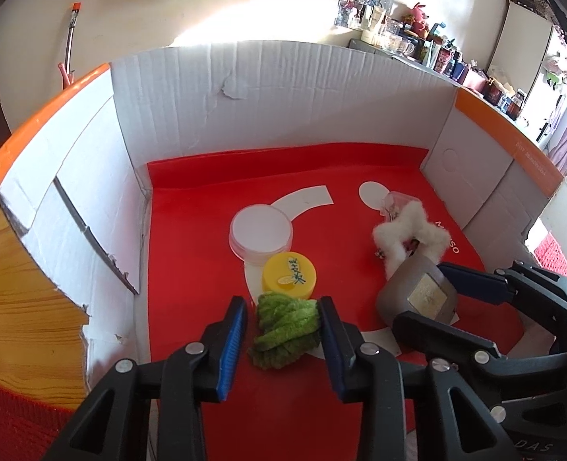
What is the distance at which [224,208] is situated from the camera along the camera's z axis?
169 millimetres

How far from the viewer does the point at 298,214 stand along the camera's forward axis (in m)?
0.17

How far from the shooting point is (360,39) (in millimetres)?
901

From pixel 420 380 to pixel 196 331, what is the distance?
0.11 meters

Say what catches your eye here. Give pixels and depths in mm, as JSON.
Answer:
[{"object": "white-lidded jar", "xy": [261, 232], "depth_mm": 146}, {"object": "yellow jar", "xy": [289, 276], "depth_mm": 129}, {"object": "red floor", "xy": [194, 268], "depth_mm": 138}, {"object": "green fuzzy scrunchie", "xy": [285, 334], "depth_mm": 99}]

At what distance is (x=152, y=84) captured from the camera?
11.2 centimetres

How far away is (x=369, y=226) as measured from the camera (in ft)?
0.57

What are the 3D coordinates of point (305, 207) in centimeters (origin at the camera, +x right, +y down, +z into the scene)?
(1.6, -1.7, 17.9)

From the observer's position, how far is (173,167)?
160mm

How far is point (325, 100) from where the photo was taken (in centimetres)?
15.9

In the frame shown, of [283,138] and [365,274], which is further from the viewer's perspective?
[283,138]

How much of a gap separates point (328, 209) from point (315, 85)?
0.306ft

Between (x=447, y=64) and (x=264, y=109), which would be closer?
(x=264, y=109)

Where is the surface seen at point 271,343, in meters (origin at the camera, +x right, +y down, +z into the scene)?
(-0.005, 0.050, 0.100)

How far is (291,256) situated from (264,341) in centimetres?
5.2

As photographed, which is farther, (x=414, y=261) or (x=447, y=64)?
(x=447, y=64)

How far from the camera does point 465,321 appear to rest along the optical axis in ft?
0.42

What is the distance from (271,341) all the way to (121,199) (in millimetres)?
116
